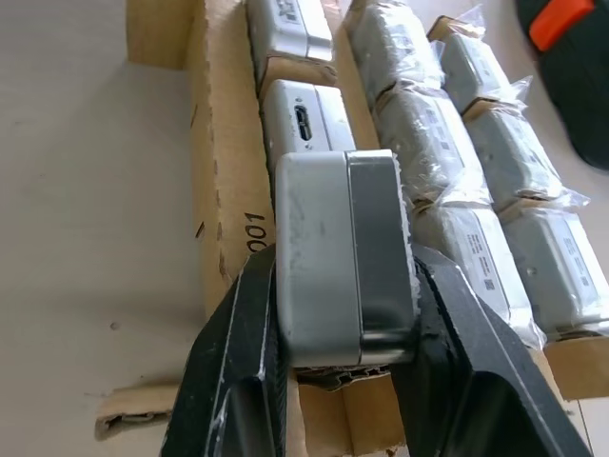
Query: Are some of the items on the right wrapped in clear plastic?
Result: Yes, they are.
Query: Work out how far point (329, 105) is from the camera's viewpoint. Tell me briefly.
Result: Point (329, 105) sits about 5 inches away.
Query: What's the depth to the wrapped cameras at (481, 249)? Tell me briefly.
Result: The camera is 4 inches from the wrapped cameras at (481, 249).
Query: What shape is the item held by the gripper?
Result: It is a rectangular block with rounded corners.
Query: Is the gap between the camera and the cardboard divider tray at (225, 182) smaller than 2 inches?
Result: No
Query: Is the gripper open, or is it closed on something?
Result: The gripper is closed around a silver and dark grey device.
